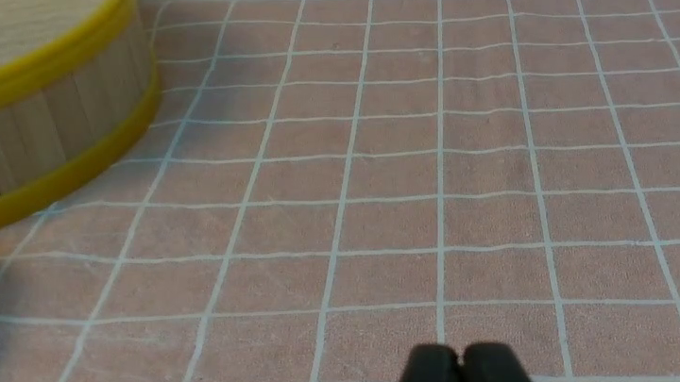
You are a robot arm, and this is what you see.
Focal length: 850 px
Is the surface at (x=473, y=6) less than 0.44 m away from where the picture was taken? No
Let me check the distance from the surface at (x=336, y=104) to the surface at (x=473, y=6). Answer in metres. About 0.149 m
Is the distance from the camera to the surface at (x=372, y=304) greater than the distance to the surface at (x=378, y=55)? No
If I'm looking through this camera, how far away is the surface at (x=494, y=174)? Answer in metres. About 0.413 m
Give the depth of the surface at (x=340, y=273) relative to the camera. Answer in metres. About 0.367 m
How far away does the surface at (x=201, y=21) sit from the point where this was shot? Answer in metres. About 0.597 m
